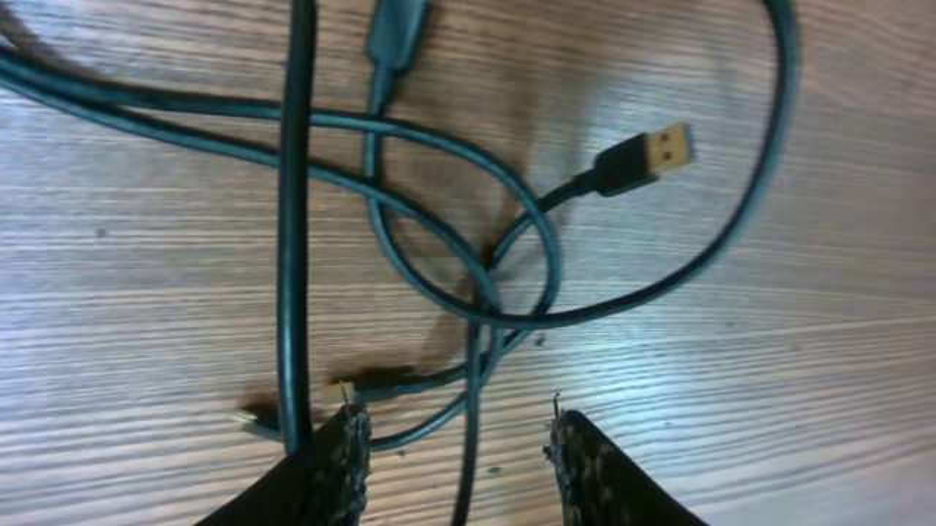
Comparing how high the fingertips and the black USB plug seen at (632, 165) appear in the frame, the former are lower.
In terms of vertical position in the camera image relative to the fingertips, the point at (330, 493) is further down.
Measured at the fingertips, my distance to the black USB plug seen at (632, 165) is 9.7 centimetres.
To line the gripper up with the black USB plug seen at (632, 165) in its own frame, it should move 5.1 centimetres right and 3.5 centimetres up.
